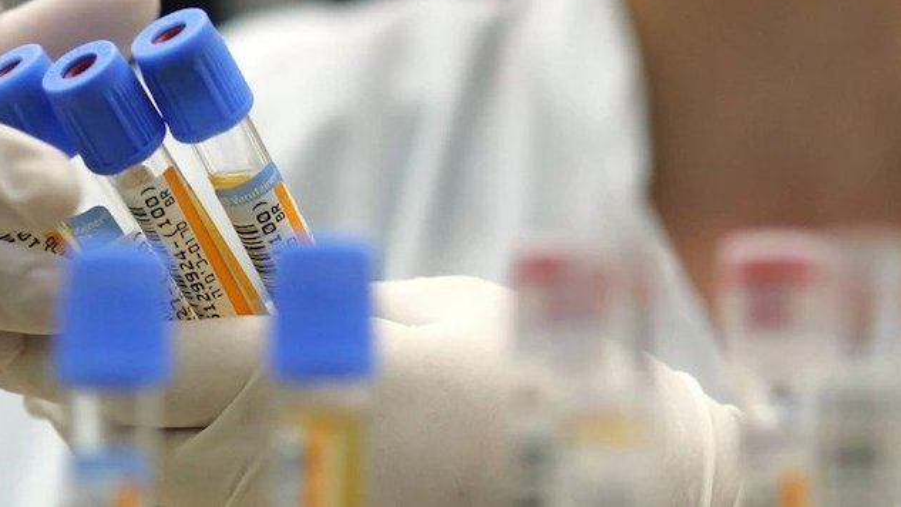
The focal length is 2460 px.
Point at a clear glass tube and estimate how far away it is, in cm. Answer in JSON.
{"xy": [187, 239], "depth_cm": 44.6}
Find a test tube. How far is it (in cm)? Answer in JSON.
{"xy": [219, 131], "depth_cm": 43.8}
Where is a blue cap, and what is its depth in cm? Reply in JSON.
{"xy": [323, 314], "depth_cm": 36.3}
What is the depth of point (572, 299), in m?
0.371
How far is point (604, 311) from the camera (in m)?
0.372
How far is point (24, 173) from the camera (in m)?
0.439
